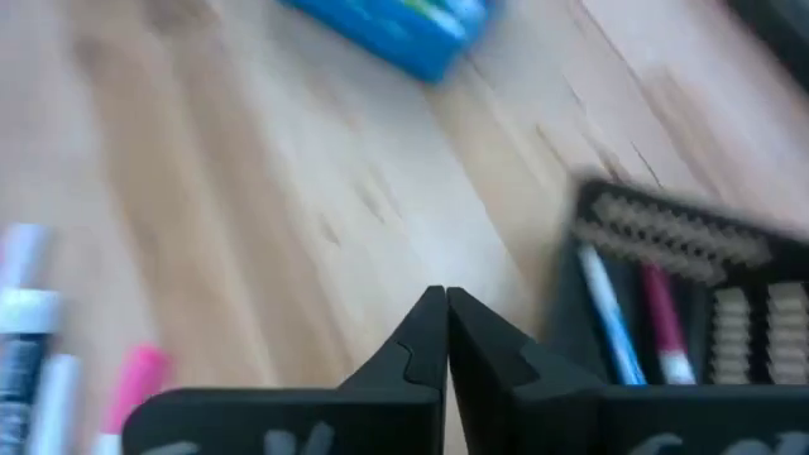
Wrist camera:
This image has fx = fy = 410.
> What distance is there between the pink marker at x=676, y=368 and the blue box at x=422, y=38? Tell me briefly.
Straight line: 0.198 metres.
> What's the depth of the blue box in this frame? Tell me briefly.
0.214 metres or so.
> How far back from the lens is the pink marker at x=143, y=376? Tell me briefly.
Approximately 0.187 metres.
